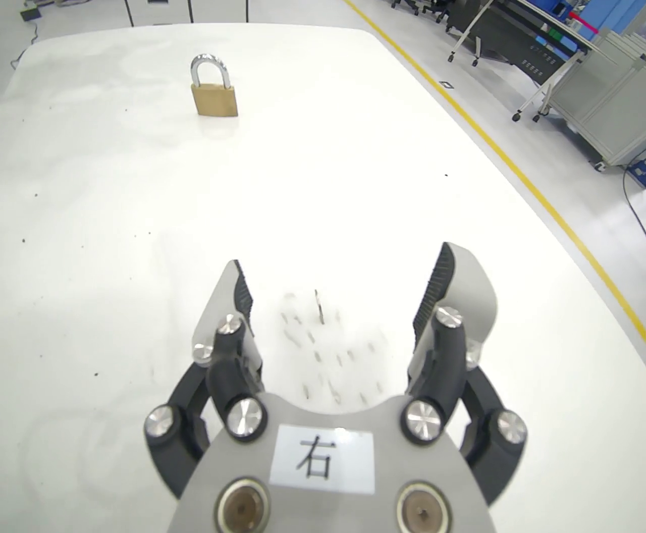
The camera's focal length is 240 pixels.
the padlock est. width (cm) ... 4.4
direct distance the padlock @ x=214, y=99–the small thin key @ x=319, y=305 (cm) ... 25.9
